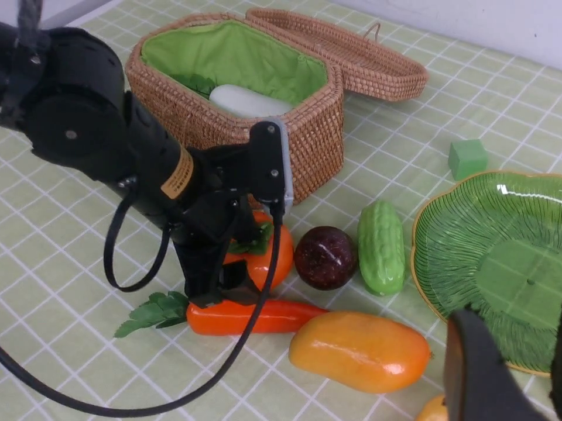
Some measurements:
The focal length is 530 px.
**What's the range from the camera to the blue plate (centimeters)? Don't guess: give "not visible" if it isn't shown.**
not visible

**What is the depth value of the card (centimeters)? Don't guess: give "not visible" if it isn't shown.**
not visible

**Locate a plate and estimate the distance from the camera (centimeters). Don't guess: give "not visible" if it isn't shown.**
(539, 233), 57.3 centimetres

